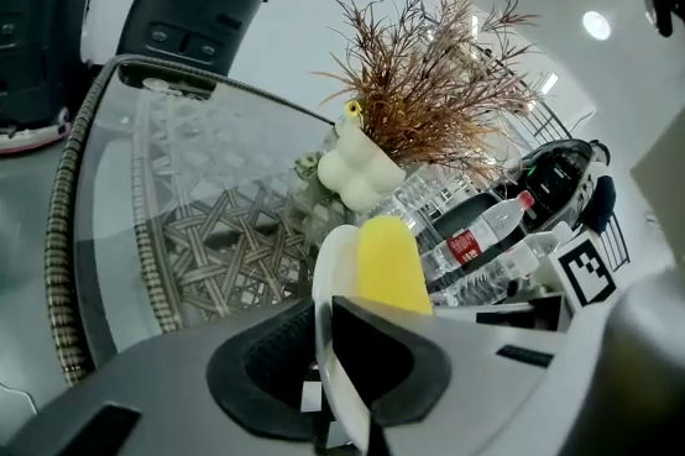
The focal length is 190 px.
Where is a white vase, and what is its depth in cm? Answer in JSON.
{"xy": [356, 167], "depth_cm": 20.4}
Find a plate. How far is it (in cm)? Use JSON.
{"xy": [335, 260], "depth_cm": 12.6}
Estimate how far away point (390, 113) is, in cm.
16.4
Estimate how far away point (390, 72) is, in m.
0.144
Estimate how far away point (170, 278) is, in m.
0.083
